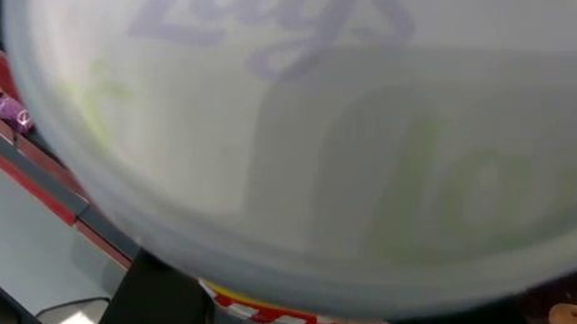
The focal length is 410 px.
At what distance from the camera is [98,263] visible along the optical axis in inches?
43.37

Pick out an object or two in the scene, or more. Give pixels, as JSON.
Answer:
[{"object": "clear chip can lid", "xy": [361, 99]}]

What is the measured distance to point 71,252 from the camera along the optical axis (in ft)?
3.655

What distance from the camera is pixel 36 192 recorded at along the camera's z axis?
1.136 m

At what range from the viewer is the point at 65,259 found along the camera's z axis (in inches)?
43.58

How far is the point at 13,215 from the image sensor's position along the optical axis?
3.809 feet

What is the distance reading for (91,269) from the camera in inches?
43.14

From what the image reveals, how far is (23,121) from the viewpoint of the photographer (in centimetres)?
76.8
